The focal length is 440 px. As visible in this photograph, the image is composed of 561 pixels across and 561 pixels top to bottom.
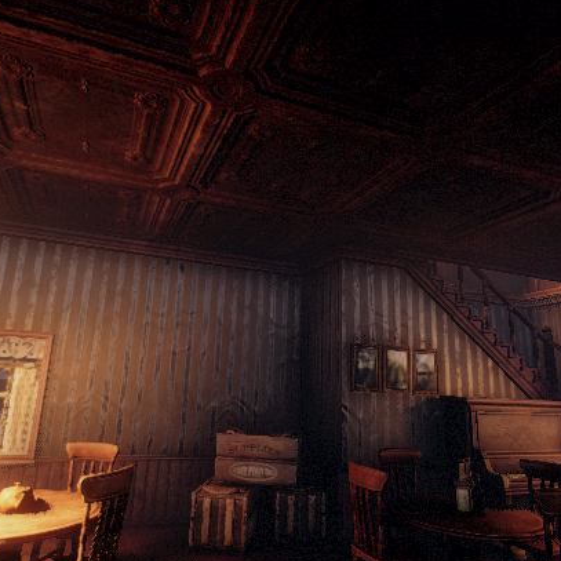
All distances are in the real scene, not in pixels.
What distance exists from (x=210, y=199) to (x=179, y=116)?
62.9 inches

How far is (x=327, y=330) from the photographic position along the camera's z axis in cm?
667

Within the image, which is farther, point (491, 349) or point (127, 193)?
point (491, 349)

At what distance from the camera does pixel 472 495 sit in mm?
4098

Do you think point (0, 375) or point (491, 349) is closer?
point (491, 349)

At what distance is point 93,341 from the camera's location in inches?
242

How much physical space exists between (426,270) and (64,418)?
5.71m

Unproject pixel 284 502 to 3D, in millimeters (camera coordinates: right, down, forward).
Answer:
(39, 2780, 5537)

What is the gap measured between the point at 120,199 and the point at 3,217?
1.98 metres

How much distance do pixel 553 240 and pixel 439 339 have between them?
2090 millimetres

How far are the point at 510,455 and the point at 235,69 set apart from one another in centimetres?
596

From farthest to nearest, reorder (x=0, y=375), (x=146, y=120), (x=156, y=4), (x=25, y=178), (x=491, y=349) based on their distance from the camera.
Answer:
1. (x=0, y=375)
2. (x=491, y=349)
3. (x=25, y=178)
4. (x=146, y=120)
5. (x=156, y=4)

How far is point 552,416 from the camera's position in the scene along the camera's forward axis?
6.75 meters

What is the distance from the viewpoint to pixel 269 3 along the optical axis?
2.48 metres

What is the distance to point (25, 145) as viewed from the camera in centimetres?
402

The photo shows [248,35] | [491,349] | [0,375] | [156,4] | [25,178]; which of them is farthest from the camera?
[0,375]

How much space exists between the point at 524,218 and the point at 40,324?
6372 millimetres

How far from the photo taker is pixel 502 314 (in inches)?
369

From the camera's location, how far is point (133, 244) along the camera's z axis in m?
6.60

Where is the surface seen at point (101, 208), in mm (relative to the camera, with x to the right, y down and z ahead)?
(-2259, -900, 5454)

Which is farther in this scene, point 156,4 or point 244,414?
point 244,414

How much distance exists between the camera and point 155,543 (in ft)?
17.1

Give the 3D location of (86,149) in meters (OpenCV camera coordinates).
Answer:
(-1.83, -1.23, 4.07)
